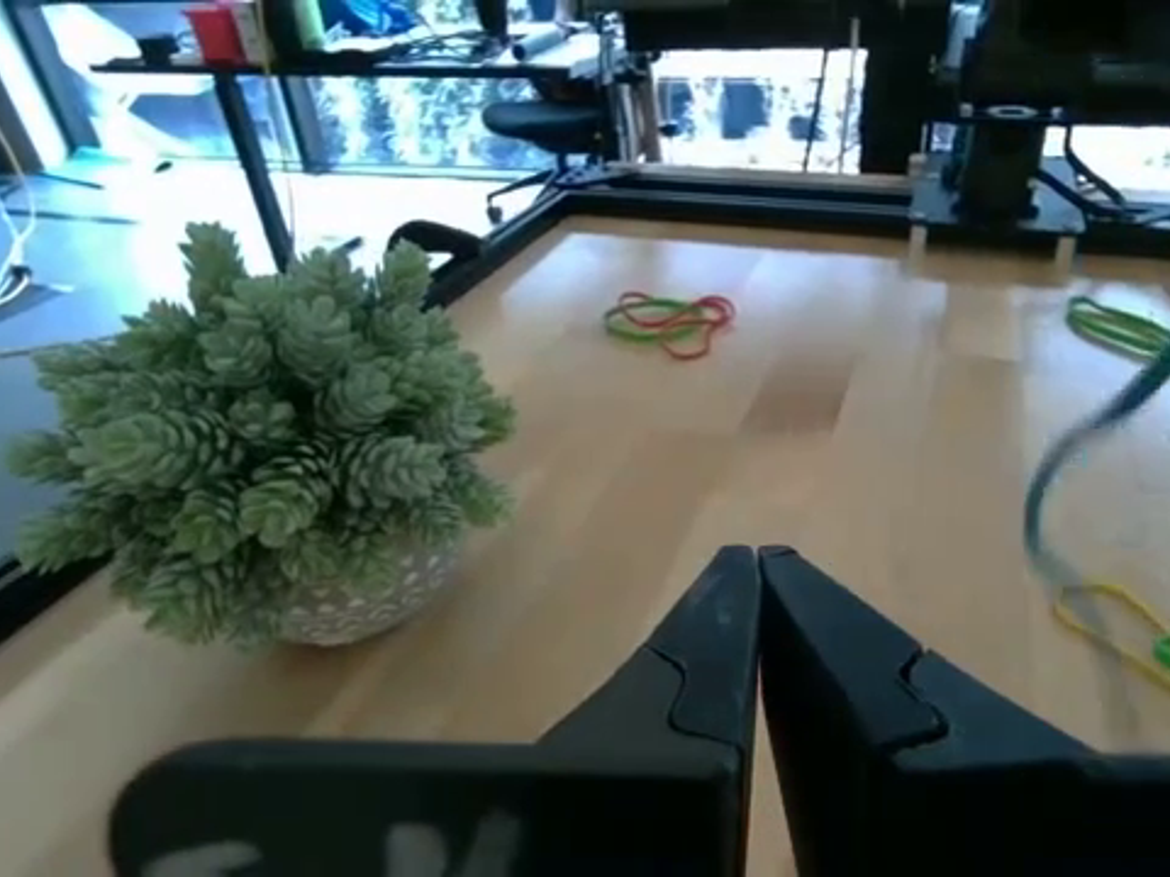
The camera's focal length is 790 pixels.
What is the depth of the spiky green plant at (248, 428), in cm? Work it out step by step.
True size ≈ 15.1 cm
Endpoints: (21, 559), (446, 316)
Apparent size = √((446 − 21)² + (559 − 316)²) = 490 px
Depth = focal length × true size / apparent size = 790 × 15.1 / 490 = 24.3 cm
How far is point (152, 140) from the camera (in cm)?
368.9
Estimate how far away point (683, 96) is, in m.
2.92
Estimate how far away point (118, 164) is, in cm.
377.9
